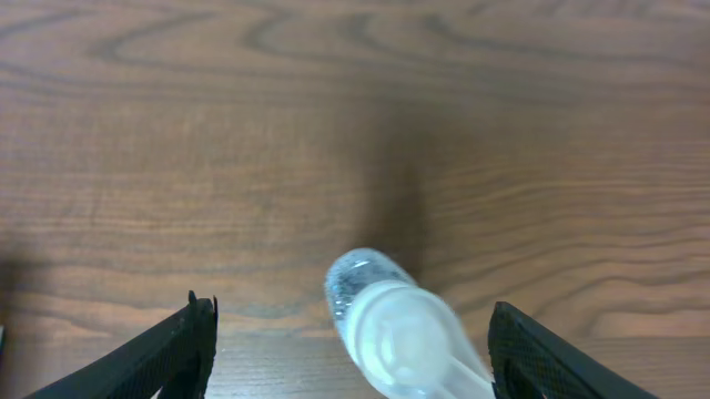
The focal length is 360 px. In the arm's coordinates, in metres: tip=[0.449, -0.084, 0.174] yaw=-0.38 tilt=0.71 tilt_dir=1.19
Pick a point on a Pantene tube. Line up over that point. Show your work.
Pantene tube: pixel (407, 345)
Going straight down, the gripper lands at: (350, 318)
Error right in the image ≈ 0.021 m
Error up in the image ≈ -0.009 m
Image right, in the arm's axes = (cos(yaw), sin(yaw)) = (cos(-0.38), sin(-0.38)) = (0.929, -0.371)
Image up, in the arm's axes = (-sin(yaw), cos(yaw)) = (0.371, 0.929)
Move = error right × image right + error up × image up = 0.021 × (0.929, -0.371) + (-0.009) × (0.371, 0.929) = (0.016, -0.016) m
Target = tip + move = (0.449, -0.084) + (0.016, -0.016) = (0.465, -0.100) m
Distance to move = √(0.016² + (-0.016)²) = 0.023 m
Lined up before the move (within 0.02 m)? 0.023 ≥ 0.02, so no
